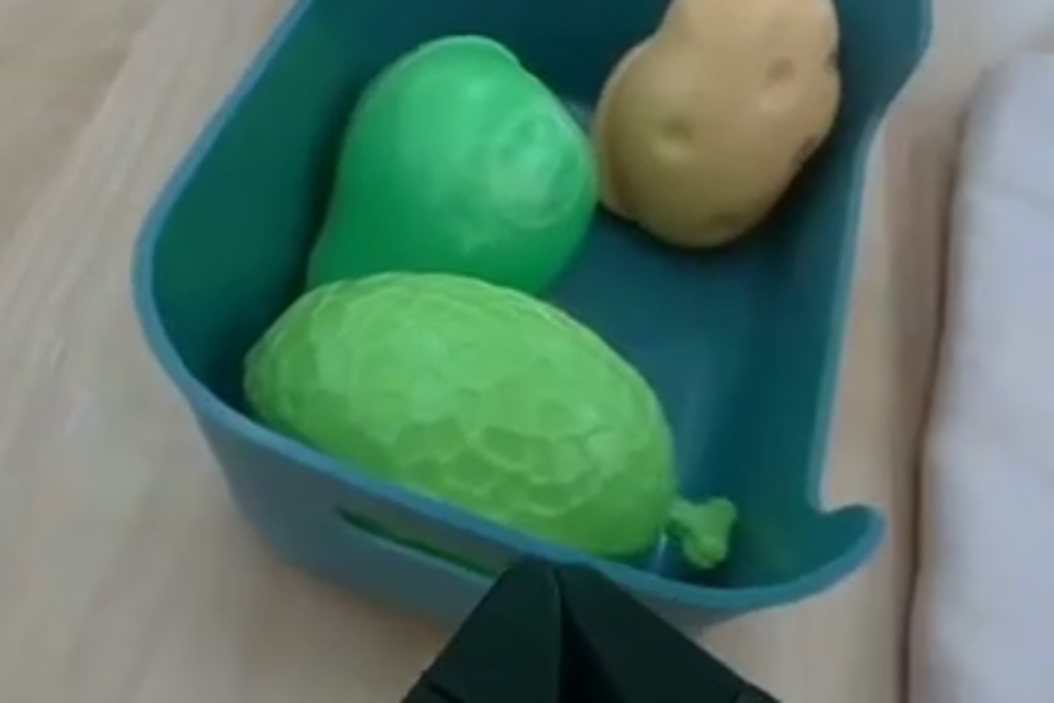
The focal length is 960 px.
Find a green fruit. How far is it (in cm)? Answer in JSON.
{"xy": [423, 373], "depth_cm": 13.5}
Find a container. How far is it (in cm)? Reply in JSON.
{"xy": [724, 320], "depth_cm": 20.3}
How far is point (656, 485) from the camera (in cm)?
14.8
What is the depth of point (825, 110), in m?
0.19
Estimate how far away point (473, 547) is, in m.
0.12
